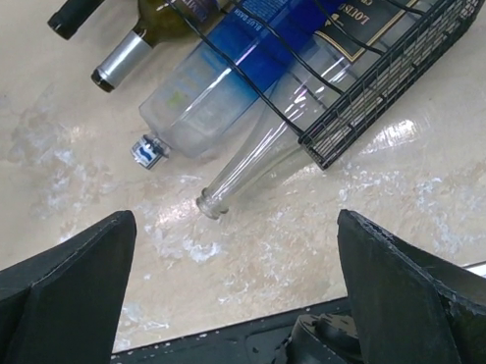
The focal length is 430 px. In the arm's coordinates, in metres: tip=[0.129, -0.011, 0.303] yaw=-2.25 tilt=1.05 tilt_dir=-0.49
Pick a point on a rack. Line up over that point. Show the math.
Rack: pixel (430, 37)
Spot straight below the gripper: (327, 253)
Error right in the image ≈ 0.098 m
Error up in the image ≈ 0.160 m
Image right, in the arm's axes = (cos(yaw), sin(yaw)) = (cos(-2.25), sin(-2.25)) = (-0.628, -0.778)
Image up, in the arm's axes = (-sin(yaw), cos(yaw)) = (0.778, -0.628)
Move = error right × image right + error up × image up = 0.098 × (-0.628, -0.778) + 0.160 × (0.778, -0.628) = (0.063, -0.177) m
Target = tip + move = (0.129, -0.011) + (0.063, -0.177) = (0.192, -0.188) m
Length of the move = √(0.063² + (-0.177)²) = 0.188 m
Already lined up (within 0.02 m)? 0.188 ≥ 0.02, so no
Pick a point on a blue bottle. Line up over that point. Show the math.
Blue bottle: pixel (193, 108)
Spot straight below the gripper: (327, 253)
Error right in the image ≈ -0.108 m
Error up in the image ≈ 0.134 m
Image right, in the arm's axes = (cos(yaw), sin(yaw)) = (cos(-2.25), sin(-2.25)) = (-0.628, -0.778)
Image up, in the arm's axes = (-sin(yaw), cos(yaw)) = (0.778, -0.628)
Move = error right × image right + error up × image up = -0.108 × (-0.628, -0.778) + 0.134 × (0.778, -0.628) = (0.172, 0.000) m
Target = tip + move = (0.129, -0.011) + (0.172, 0.000) = (0.301, -0.011) m
Length of the move = √(0.172² + 0.000²) = 0.172 m
Already lined up (within 0.02 m)? 0.172 ≥ 0.02, so no
